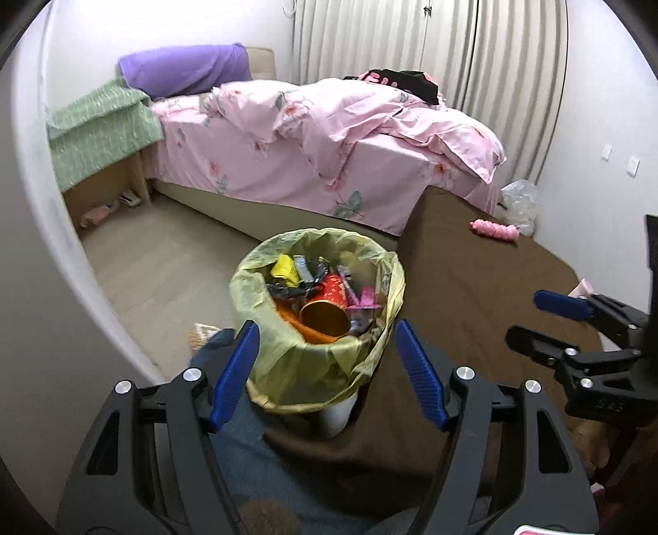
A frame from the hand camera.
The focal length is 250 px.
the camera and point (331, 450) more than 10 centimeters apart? yep
